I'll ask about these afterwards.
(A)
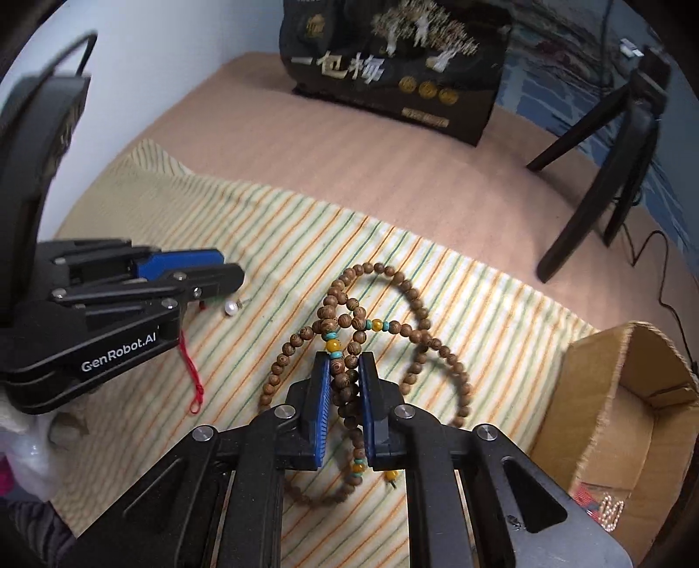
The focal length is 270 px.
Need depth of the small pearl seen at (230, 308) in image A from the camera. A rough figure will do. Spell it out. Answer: fourteen centimetres
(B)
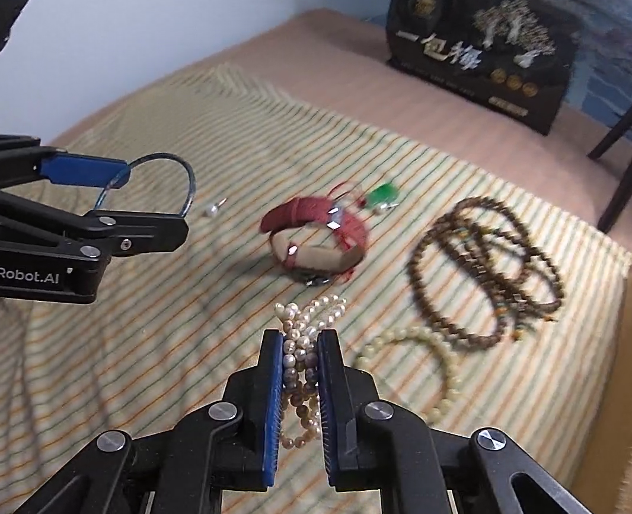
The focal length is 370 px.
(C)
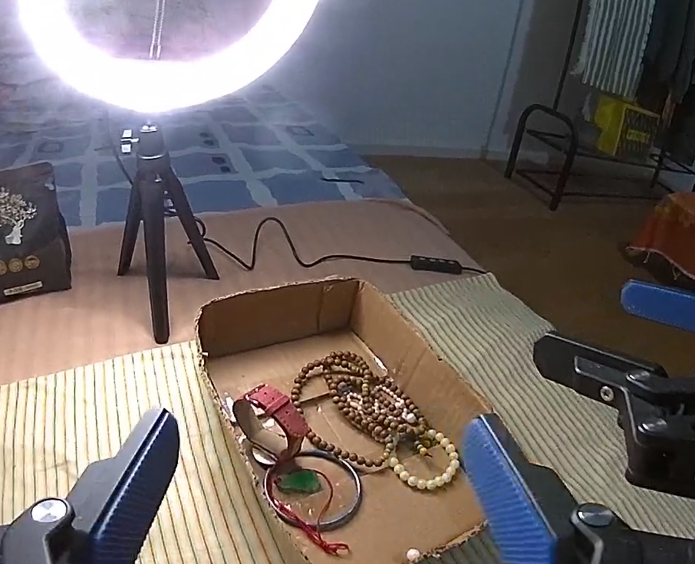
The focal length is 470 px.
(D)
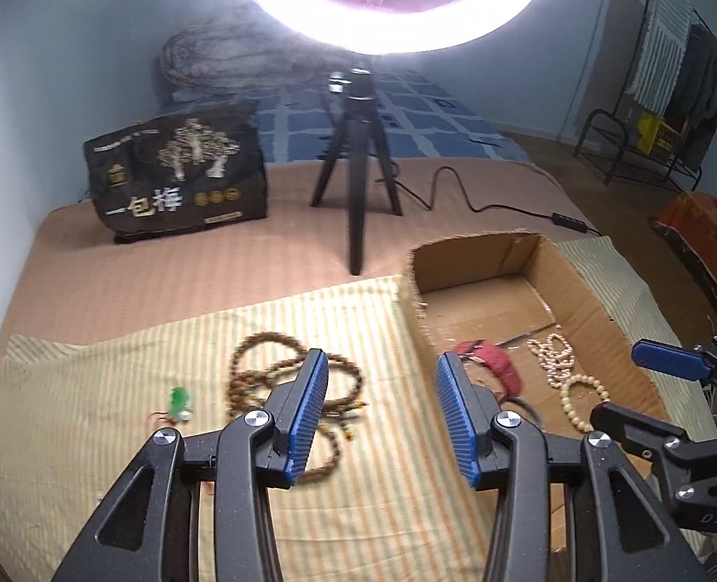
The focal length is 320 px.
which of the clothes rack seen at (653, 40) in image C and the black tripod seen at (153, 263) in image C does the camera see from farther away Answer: the clothes rack
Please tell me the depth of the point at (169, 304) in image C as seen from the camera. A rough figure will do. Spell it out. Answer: forty-eight centimetres
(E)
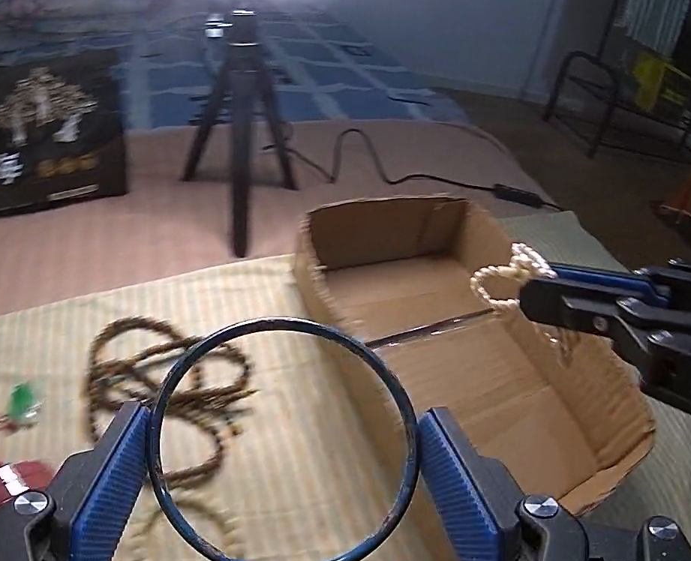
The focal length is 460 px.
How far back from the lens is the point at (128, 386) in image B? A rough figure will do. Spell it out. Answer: nineteen centimetres
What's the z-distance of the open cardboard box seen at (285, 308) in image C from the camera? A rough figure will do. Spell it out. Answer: forty-three centimetres
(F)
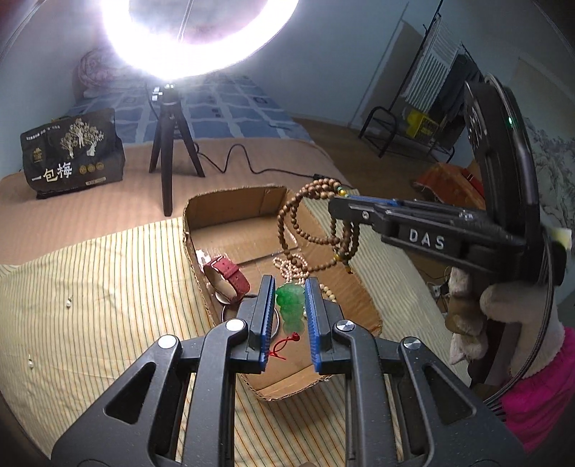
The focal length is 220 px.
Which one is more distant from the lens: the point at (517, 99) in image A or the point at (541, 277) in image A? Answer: the point at (517, 99) in image A
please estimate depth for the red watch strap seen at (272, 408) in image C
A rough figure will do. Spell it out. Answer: thirty centimetres
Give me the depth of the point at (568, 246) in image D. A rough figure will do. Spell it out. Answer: thirty-seven centimetres
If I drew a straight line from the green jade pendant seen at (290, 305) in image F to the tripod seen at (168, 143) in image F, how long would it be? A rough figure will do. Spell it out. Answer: twenty-nine centimetres
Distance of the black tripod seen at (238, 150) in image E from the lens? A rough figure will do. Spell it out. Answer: thirty-six centimetres
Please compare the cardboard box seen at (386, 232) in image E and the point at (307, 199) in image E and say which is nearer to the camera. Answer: the cardboard box seen at (386, 232) in image E
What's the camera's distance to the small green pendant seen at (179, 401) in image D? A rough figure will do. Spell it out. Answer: twenty-two centimetres
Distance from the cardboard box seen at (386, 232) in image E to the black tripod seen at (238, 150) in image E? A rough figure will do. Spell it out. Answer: fourteen centimetres
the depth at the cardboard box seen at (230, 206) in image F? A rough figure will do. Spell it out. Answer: thirty-two centimetres
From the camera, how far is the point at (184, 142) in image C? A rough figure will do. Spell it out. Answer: ninety-two centimetres
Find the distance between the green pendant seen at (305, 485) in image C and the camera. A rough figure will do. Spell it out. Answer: thirty-two centimetres
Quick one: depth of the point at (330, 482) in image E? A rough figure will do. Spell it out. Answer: twenty-five centimetres
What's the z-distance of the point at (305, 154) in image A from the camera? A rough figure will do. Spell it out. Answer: nineteen centimetres
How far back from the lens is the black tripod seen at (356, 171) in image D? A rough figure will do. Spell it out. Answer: twenty-eight centimetres
